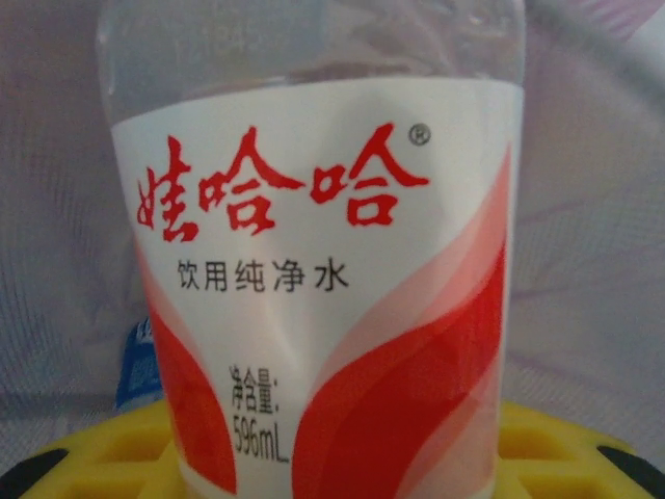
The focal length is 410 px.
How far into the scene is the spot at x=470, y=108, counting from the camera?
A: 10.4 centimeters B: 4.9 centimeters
B
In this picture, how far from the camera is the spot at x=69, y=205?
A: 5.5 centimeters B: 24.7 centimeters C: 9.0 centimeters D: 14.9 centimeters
D
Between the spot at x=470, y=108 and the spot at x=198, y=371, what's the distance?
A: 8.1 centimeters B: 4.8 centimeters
B
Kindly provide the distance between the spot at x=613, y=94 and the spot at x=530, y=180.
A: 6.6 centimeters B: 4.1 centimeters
B
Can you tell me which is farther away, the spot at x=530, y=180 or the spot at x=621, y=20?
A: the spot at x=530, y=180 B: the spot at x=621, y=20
A
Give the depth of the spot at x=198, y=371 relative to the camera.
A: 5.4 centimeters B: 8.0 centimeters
A
